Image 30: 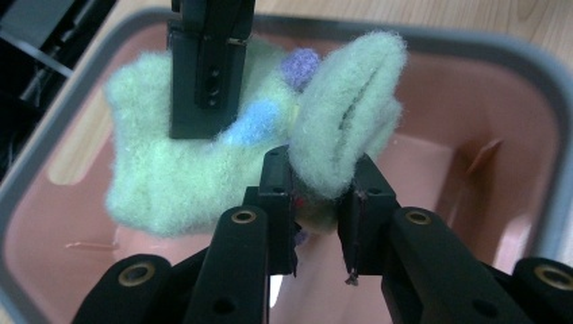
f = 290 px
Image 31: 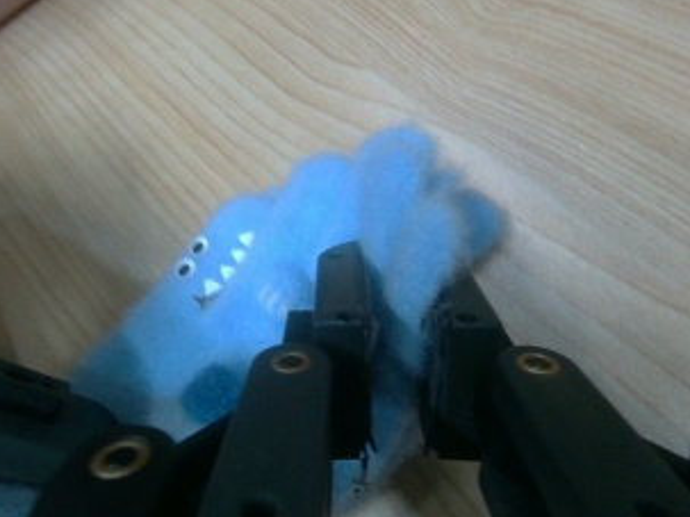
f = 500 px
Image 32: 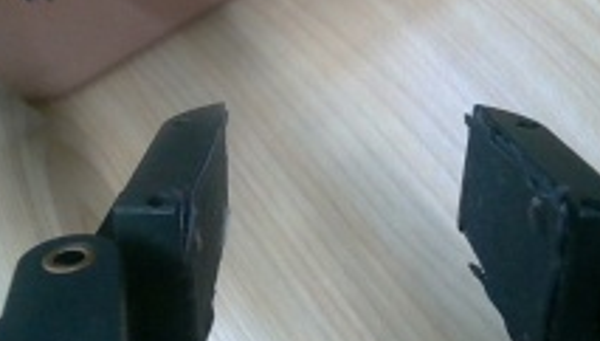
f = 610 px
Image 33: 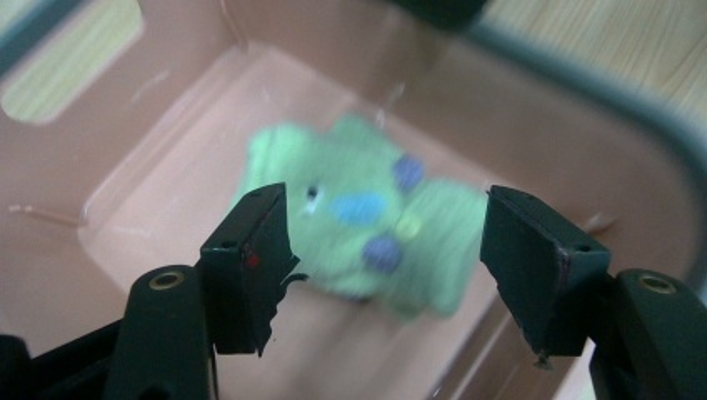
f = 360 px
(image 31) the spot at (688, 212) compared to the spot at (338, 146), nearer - the spot at (688, 212)
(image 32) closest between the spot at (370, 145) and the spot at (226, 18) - the spot at (370, 145)
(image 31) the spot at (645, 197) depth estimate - 12 cm
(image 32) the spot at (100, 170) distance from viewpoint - 24 cm
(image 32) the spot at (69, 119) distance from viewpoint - 26 cm
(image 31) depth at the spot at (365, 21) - 17 cm
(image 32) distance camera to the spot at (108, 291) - 6 cm
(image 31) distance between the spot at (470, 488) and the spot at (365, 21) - 14 cm
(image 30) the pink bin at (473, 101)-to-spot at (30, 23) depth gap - 110 cm
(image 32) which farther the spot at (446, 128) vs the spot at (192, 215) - the spot at (446, 128)
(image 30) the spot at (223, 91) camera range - 12 cm
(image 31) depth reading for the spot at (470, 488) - 10 cm
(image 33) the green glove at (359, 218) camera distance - 15 cm
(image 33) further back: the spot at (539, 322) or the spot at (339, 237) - the spot at (339, 237)
